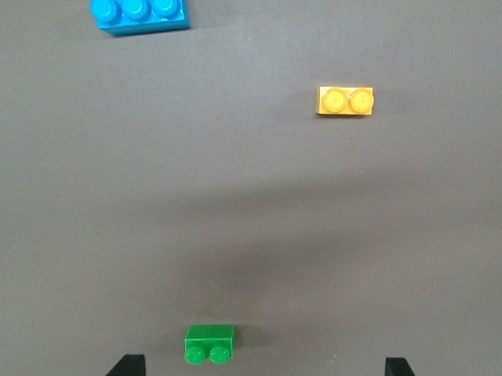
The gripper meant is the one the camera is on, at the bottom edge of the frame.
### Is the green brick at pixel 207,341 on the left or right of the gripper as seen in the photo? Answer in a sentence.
With the gripper as reference, the green brick at pixel 207,341 sits to the left.

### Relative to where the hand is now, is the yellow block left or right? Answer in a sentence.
Relative to the end effector, the yellow block falls on the right.

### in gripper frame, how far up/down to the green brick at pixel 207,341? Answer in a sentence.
The gripper's vertical error to the green brick at pixel 207,341, expressed in its own frame, is 0.143 metres down.

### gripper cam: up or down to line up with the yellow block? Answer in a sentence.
In my own camera frame, to point at the yellow block I have to go up.

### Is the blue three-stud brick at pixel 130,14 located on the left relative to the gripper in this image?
Yes.

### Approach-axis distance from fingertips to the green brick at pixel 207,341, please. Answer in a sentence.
To be level with the green brick at pixel 207,341, the gripper must still advance 0.367 metres.

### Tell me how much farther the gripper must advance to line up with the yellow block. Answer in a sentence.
The approach depth from the fingertips to the yellow block is about 0.309 metres.

